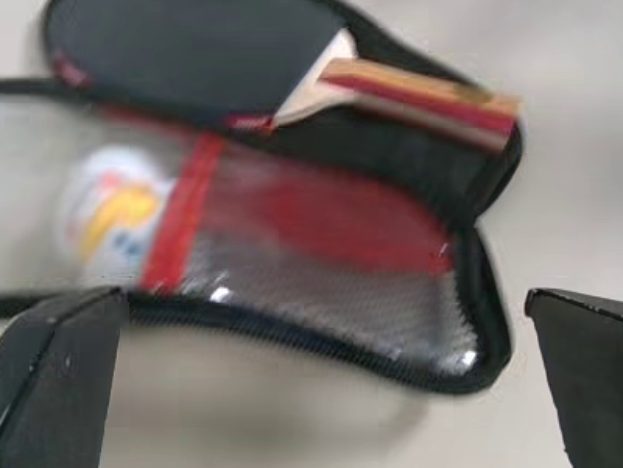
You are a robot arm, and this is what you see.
Question: Can you see whether the spot at pixel (192, 206) or the spot at pixel (611, 425) is farther from the camera?
(1) the spot at pixel (611, 425)
(2) the spot at pixel (192, 206)
Answer: (2)

Question: How much deeper does the spot at pixel (349, 172) sit in the image than the spot at pixel (67, 348)?
(1) 408 millimetres
(2) 44 millimetres
(3) 92 millimetres
(4) 194 millimetres
Answer: (4)

Question: Report the point-to-point distance between the spot at pixel (86, 423) and the spot at pixel (95, 180).
(1) 150 millimetres
(2) 68 millimetres
(3) 720 millimetres
(4) 329 millimetres
Answer: (1)

Question: depth of the spot at pixel (164, 275)
(1) 179 millimetres
(2) 804 millimetres
(3) 1702 millimetres
(4) 379 millimetres
Answer: (1)

